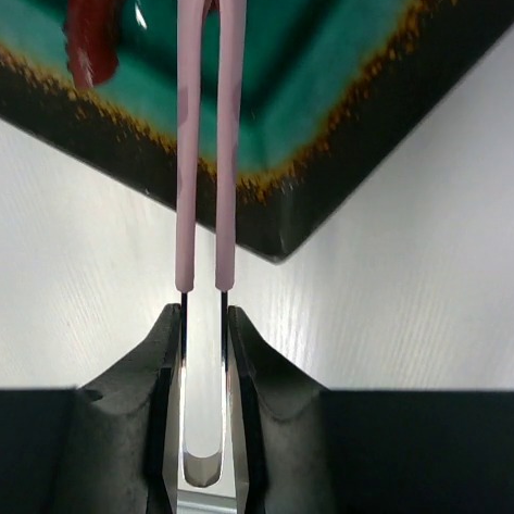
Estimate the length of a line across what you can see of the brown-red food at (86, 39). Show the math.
Physical size: about 1.7 cm
Edge pixels: (67, 38), (118, 42)
Size in the image = sqrt((118 - 67)^2 + (42 - 38)^2) = 51 px
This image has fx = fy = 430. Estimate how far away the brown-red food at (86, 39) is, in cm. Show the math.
Depth = focal length * physical size / size in the image = 430 * 1.7 / 51 = 14.3 cm
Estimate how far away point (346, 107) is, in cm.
14.6
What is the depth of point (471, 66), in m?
0.126
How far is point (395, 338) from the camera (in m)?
0.234
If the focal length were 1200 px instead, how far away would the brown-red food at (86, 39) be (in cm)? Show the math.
Depth = focal length * physical size / size in the image = 1200 * 1.7 / 51 = 40.0 cm
